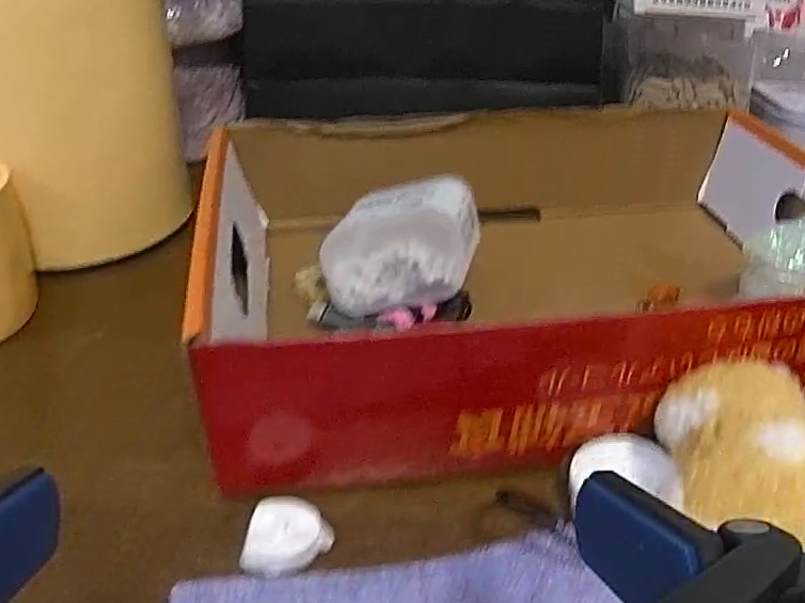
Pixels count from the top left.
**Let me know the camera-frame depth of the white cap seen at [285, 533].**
260 mm.

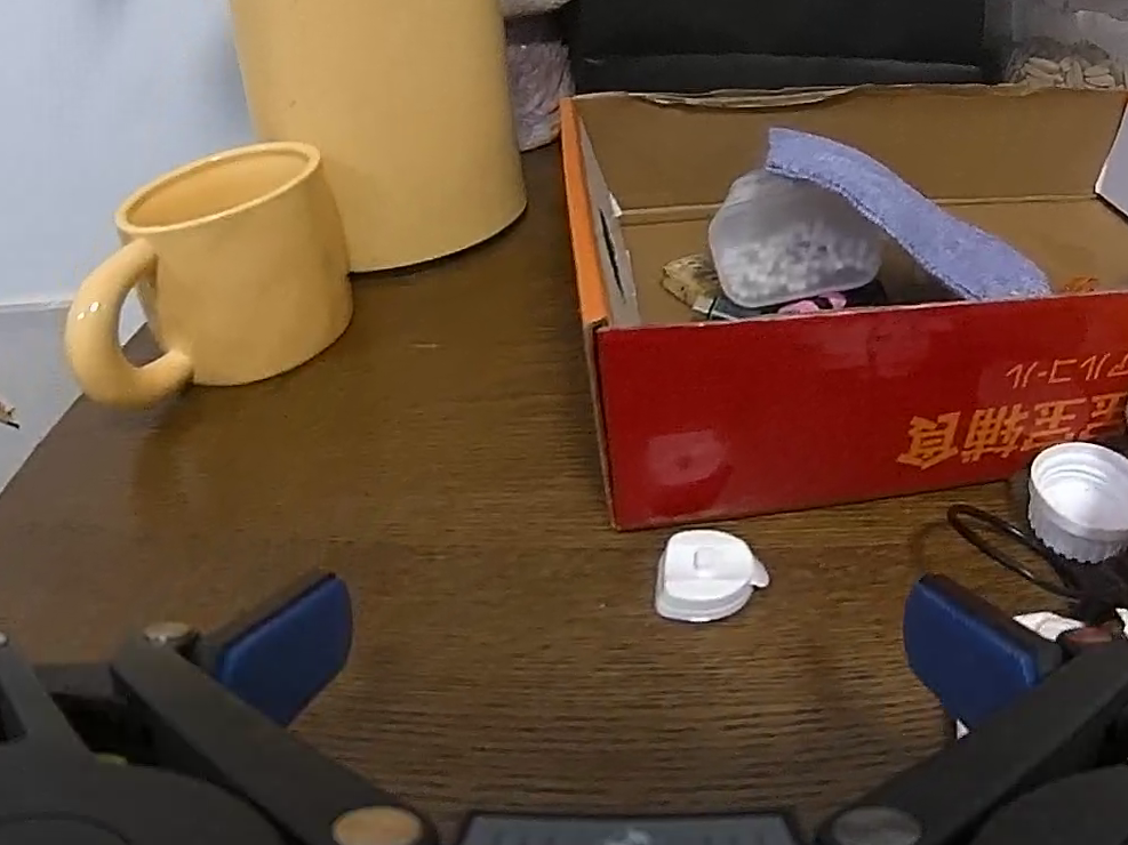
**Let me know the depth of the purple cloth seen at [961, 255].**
312 mm.

